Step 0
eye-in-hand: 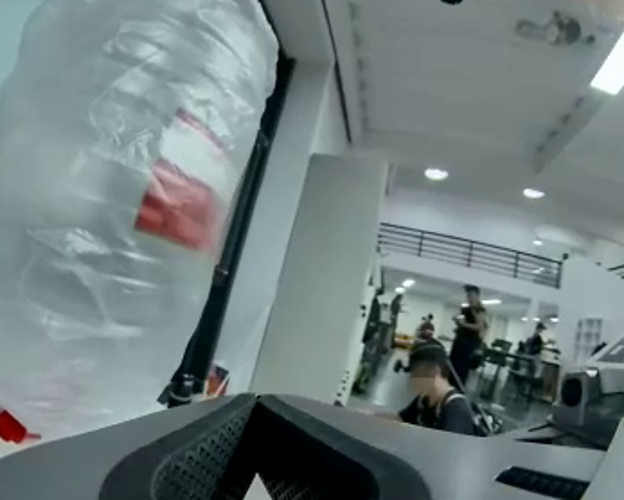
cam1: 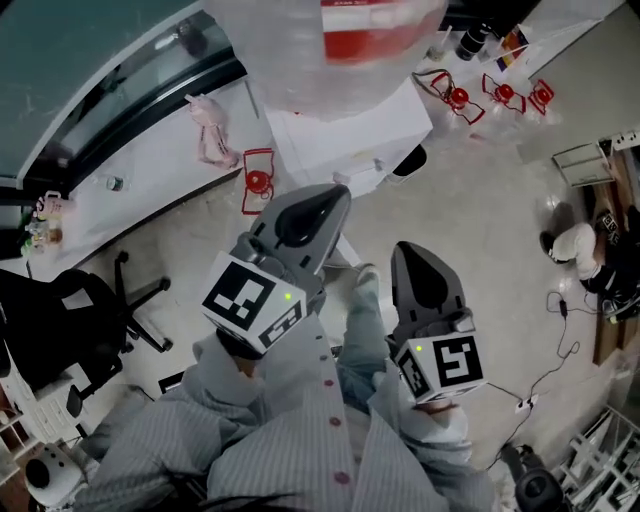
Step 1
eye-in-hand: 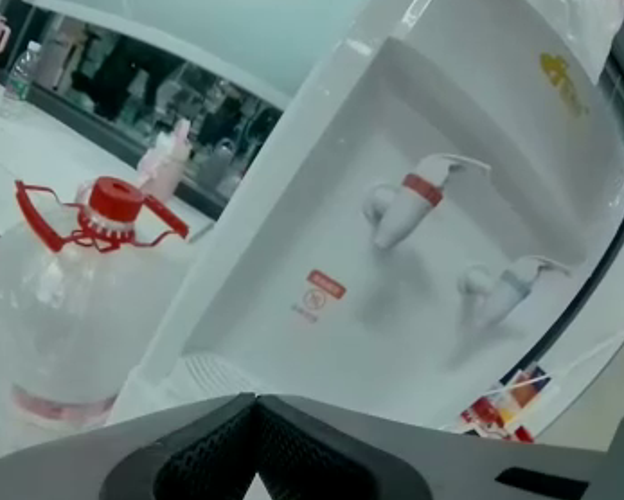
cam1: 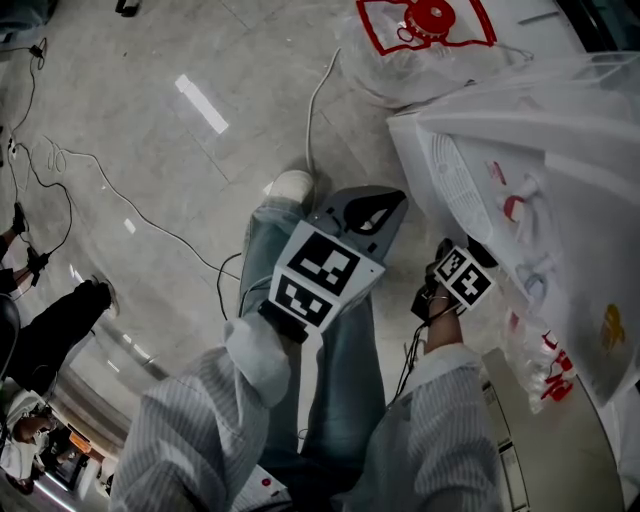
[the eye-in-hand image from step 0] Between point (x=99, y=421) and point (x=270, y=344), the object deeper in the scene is point (x=270, y=344).
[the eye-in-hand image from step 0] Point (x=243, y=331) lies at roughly 1295 mm from the camera.
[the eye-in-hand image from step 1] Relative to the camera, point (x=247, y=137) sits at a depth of 1030 mm.
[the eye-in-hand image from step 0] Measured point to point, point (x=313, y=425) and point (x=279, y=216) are 1370 mm apart.
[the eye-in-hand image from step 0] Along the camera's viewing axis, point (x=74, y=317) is 126 mm out.
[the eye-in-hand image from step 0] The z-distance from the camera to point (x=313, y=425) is 77 mm.
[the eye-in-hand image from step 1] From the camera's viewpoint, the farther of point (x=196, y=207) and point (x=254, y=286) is point (x=196, y=207).
